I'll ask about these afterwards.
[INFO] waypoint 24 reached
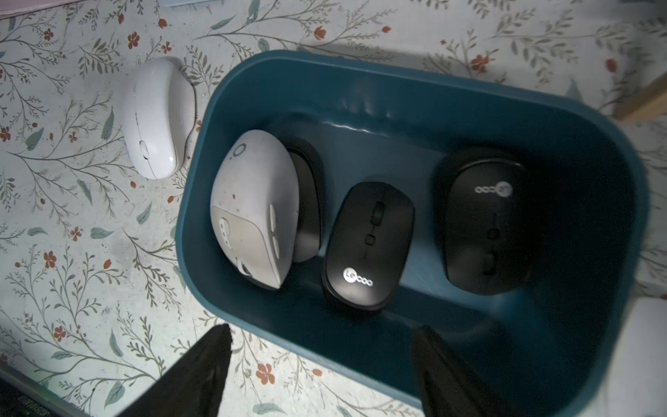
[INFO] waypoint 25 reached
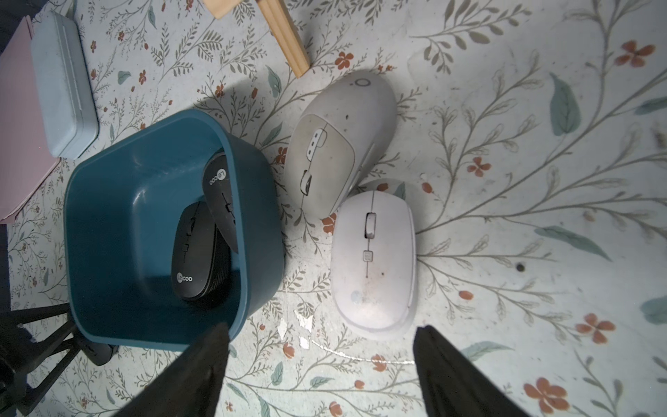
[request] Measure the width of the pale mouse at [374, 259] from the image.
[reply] Roughly 5.6 cm
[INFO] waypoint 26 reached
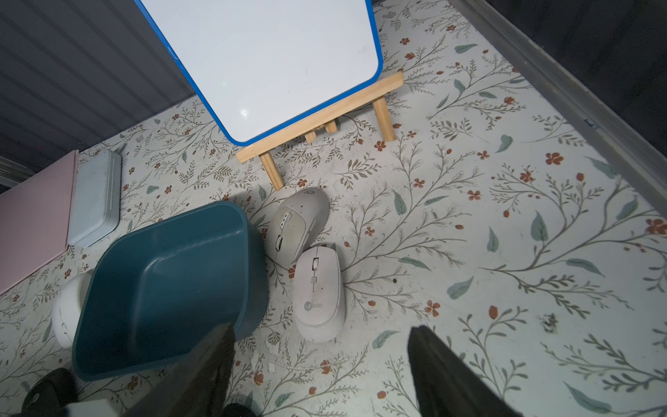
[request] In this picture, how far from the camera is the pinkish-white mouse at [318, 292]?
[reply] Roughly 25.9 cm
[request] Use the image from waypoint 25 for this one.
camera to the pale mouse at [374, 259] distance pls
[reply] Roughly 15.3 cm
